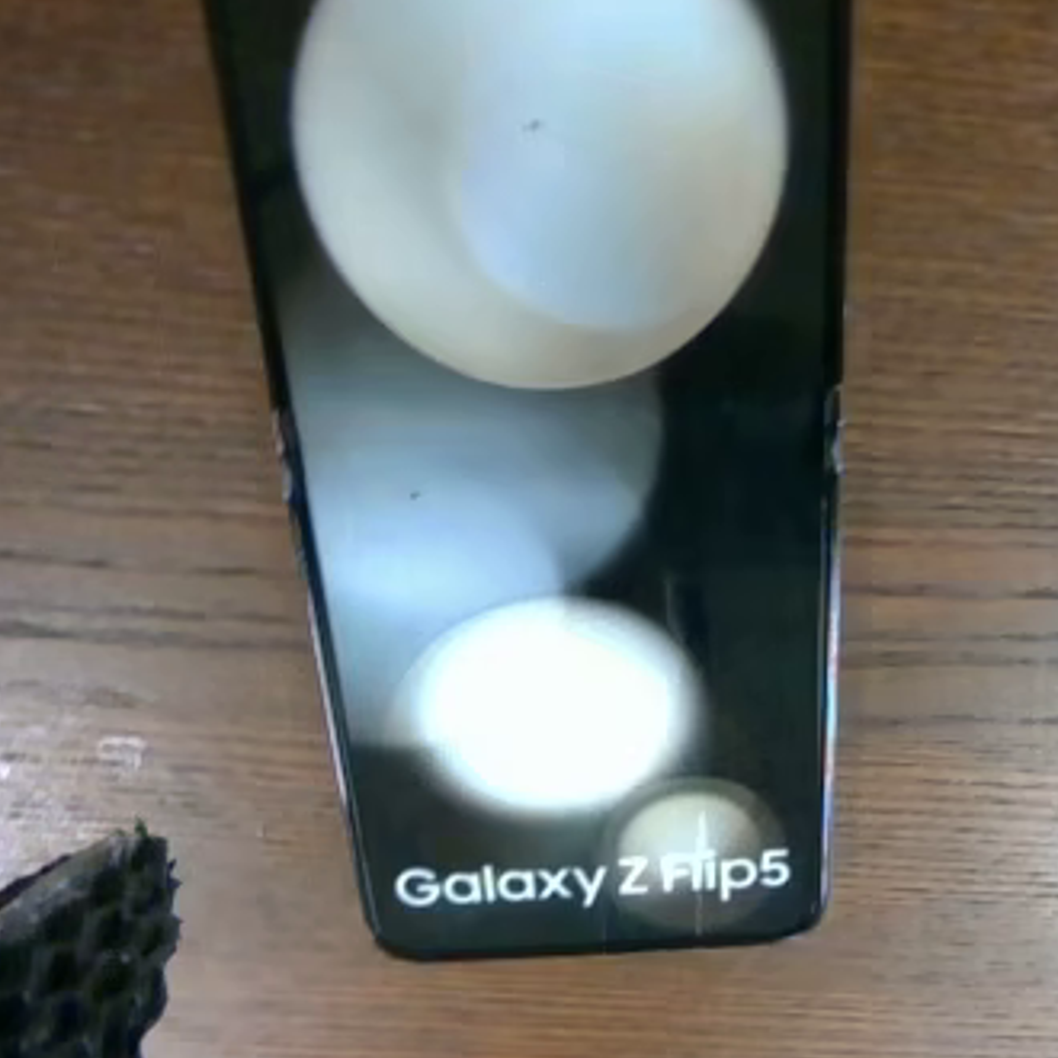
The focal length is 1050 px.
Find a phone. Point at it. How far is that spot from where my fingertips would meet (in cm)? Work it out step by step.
Where the fingertips would meet: pixel (658, 912), depth ≈ 9.5 cm
Phone: pixel (543, 136), depth ≈ 11.8 cm
Ahead = object depth - fingertip depth = 11.8 - 9.5 = 2.3 cm
Right of the fingertips ≈ -1.3 cm
Down from the fingertips ≈ -8.0 cm
Total distance = sqrt(ahead^2 + right^2 + down^2) = sqrt(2.3^2 + (-1.3)^2 + (-8.0)^2) = 8.4 cm
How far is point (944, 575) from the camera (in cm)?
14.8
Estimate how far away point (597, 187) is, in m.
0.12
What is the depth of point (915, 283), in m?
0.13
